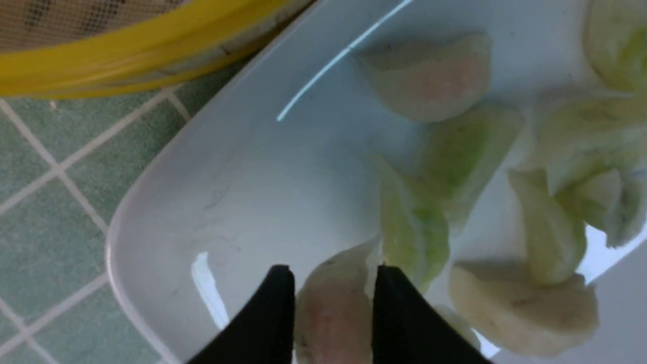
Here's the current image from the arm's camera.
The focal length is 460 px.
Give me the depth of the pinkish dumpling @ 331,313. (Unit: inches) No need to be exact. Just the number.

5

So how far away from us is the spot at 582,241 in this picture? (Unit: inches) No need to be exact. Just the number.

7

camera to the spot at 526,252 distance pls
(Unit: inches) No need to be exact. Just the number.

7

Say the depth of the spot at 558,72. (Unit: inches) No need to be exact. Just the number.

6

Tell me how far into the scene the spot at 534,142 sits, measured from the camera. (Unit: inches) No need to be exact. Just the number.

7

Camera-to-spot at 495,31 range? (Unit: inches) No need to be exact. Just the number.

6

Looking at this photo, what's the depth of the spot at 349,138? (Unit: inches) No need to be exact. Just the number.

6

